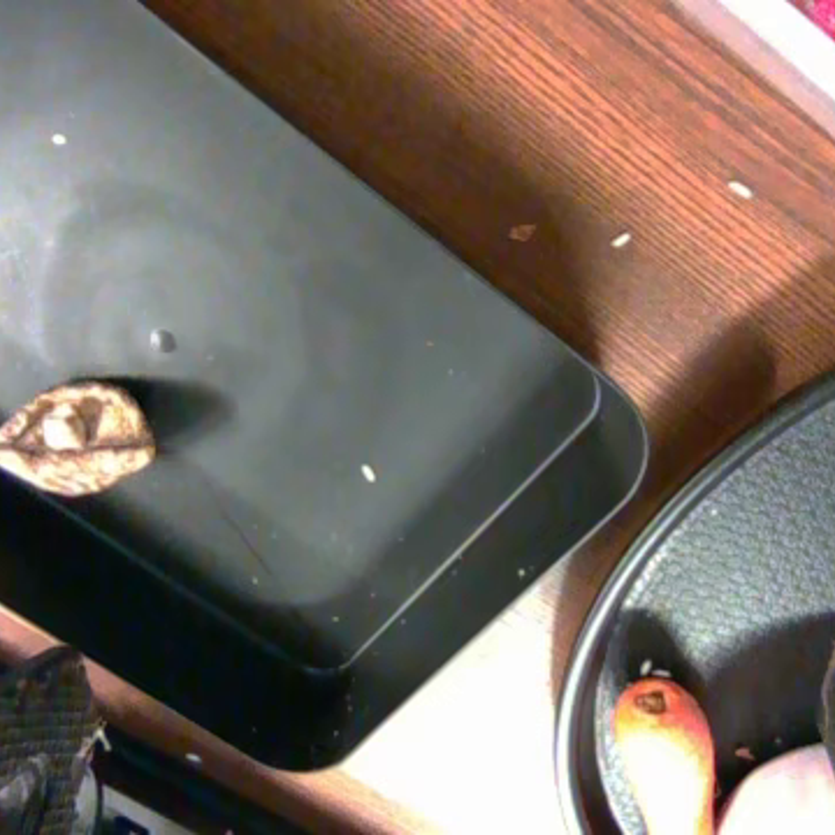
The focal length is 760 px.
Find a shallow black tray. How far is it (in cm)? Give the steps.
Position in the image: (52, 198)
Endpoints: (11, 605), (303, 137)
Size in the image = sqrt((303 - 11)**2 + (605 - 137)**2) = 552 px
Real size ~ 17.6 cm
Depth = focal length * real size / size in the image = 760 * 17.6 / 552 = 24.2 cm
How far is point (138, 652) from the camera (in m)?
0.26
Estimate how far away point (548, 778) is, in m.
0.31
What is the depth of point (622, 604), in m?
0.26
